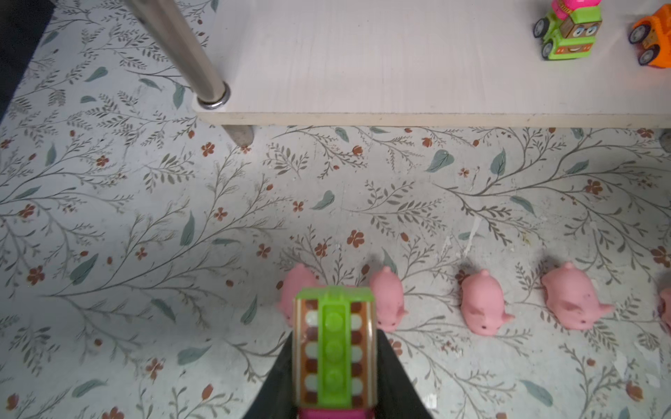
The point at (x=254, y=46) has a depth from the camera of 23.0 cm.
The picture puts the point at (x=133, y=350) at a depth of 21.6 cm.
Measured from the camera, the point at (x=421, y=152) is 25.8 cm away.
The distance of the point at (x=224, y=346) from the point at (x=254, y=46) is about 26.6 cm.
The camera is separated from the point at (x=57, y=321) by 22.8 cm.
